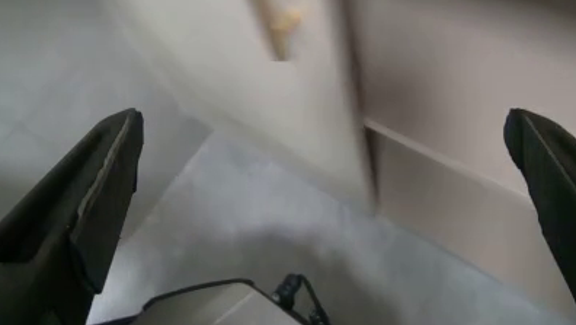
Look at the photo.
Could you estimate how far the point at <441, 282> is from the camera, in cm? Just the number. 81.2
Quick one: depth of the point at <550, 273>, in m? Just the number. 0.699
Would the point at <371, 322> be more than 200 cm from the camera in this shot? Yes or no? No.
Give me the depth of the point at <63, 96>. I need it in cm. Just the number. 69.5
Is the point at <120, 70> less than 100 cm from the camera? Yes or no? Yes.
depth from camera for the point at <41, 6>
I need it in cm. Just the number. 58.9
